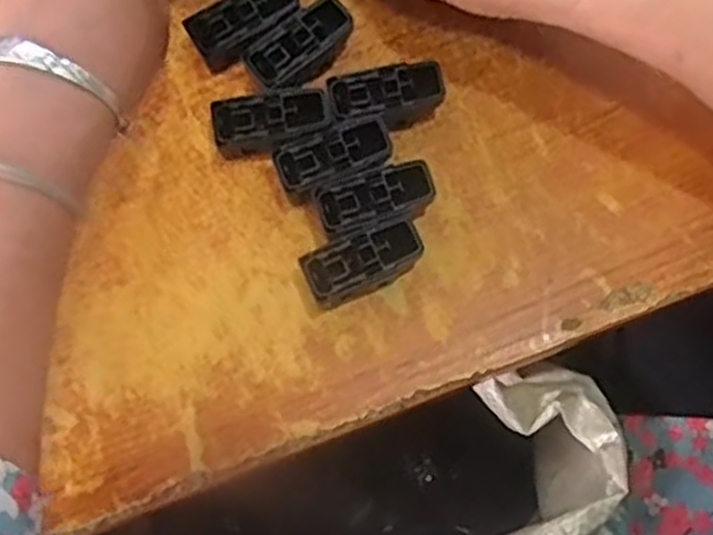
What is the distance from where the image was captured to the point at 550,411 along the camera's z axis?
0.44 meters

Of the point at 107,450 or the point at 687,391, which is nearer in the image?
the point at 107,450

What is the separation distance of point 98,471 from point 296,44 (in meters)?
0.20

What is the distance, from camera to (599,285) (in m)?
0.35

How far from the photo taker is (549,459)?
1.609 ft

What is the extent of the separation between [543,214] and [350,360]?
0.11 metres

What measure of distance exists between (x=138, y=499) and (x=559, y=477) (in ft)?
0.84

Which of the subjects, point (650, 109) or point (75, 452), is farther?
point (650, 109)

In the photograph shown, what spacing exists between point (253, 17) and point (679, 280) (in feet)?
0.72

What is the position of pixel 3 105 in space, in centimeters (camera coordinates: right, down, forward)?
(-11.5, -5.3, 27.2)

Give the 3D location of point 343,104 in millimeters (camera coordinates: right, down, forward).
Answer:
(-5, -70, 356)

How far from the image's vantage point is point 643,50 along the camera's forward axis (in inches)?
12.05

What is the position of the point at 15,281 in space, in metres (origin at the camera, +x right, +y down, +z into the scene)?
(-0.107, 0.004, 0.259)

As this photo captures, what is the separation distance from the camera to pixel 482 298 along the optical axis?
1.148ft

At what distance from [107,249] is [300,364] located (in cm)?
9.9

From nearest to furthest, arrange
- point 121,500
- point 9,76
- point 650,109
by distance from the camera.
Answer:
point 9,76
point 121,500
point 650,109

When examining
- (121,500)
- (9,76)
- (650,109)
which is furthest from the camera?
(650,109)

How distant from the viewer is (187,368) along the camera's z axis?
0.34 m

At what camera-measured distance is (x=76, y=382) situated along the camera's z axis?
0.34m

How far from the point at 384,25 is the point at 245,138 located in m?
0.09

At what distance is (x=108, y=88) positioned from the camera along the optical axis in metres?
0.29

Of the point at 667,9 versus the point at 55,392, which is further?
the point at 55,392

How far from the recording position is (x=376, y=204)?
0.34 metres
